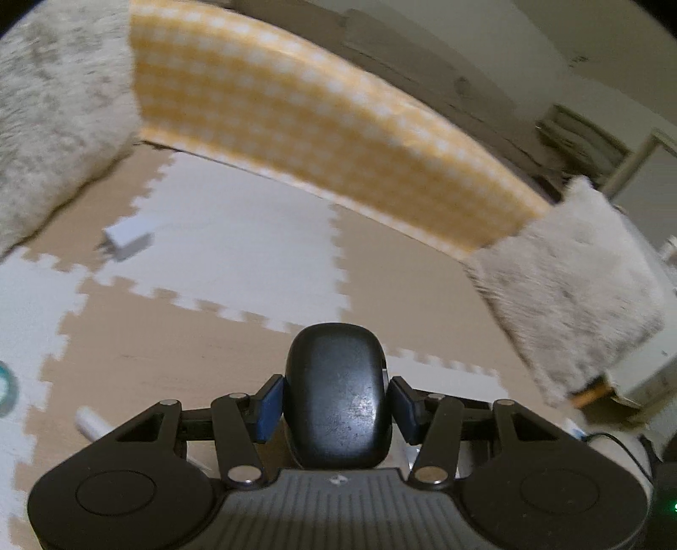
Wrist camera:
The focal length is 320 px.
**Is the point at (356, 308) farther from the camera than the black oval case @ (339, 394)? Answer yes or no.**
Yes

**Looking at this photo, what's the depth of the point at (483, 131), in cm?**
141.3 cm

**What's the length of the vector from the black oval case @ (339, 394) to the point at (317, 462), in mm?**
32 mm

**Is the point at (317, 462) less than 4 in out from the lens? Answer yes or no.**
No

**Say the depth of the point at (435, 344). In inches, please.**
16.9 in

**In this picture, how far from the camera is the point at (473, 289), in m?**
0.611 m

